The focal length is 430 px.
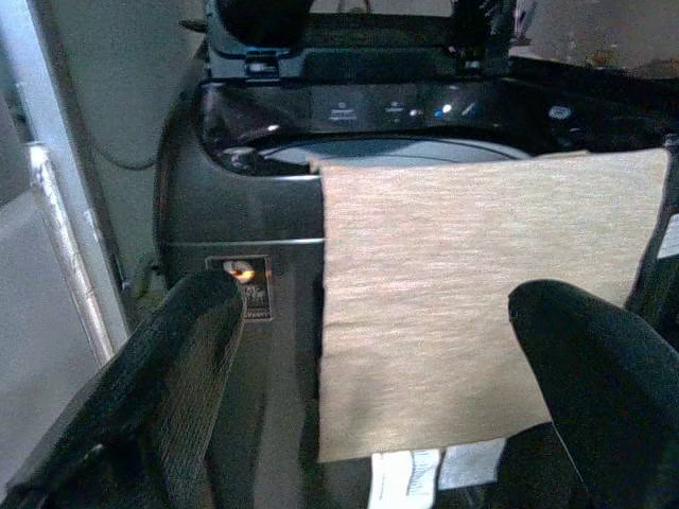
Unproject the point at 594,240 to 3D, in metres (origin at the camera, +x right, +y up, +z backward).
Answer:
(0.219, 0.012, -0.373)

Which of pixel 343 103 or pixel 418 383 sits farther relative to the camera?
pixel 343 103

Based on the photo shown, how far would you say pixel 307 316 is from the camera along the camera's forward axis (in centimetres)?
33.3

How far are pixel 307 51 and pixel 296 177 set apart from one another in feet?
1.280

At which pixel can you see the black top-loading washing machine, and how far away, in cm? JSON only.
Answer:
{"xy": [228, 203], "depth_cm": 30.1}

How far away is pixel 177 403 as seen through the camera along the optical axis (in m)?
0.067

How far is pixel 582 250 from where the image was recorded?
0.372 meters

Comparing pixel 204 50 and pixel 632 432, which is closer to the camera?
pixel 632 432

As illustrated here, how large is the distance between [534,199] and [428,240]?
3.77 inches

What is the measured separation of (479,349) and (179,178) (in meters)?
0.279

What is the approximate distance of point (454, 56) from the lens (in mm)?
657

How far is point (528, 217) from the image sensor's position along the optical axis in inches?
13.38

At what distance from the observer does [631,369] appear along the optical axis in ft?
0.213

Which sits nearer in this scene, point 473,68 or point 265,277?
point 265,277

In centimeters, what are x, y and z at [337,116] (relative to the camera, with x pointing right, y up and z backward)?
(-0.7, 21.1, -65.8)

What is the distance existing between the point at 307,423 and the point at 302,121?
43.9 centimetres

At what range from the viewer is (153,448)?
0.199ft

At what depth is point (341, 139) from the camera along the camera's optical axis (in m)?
0.706
